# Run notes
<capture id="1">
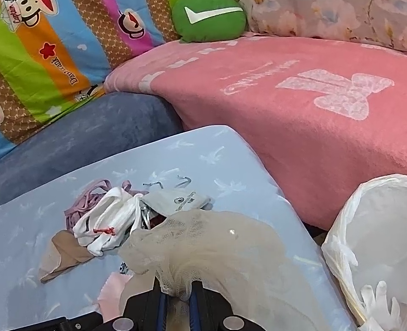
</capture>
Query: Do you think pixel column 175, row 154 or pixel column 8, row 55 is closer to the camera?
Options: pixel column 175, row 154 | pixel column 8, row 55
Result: pixel column 175, row 154
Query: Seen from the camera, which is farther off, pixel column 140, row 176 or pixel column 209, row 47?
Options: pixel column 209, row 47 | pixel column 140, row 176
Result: pixel column 209, row 47
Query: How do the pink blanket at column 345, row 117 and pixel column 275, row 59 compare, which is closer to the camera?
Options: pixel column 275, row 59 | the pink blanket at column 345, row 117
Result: the pink blanket at column 345, row 117
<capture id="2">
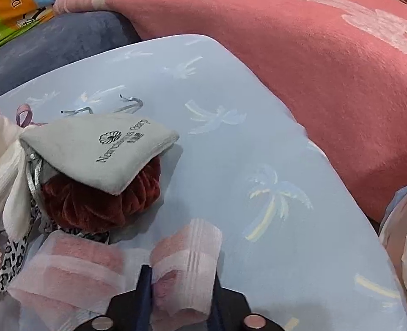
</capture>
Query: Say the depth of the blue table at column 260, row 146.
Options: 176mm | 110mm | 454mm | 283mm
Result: 176mm
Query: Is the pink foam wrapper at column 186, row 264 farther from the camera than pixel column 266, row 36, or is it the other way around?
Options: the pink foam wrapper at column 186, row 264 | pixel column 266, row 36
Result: pixel column 266, row 36
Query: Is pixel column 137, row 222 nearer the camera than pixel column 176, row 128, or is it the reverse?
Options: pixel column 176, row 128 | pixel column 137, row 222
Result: pixel column 137, row 222
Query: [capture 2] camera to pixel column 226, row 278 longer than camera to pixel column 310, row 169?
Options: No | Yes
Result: No
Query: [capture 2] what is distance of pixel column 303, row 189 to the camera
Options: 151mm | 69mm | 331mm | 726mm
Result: 151mm
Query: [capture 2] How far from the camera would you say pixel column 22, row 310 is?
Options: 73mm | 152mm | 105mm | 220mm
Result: 105mm
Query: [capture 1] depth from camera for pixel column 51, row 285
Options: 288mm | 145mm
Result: 288mm
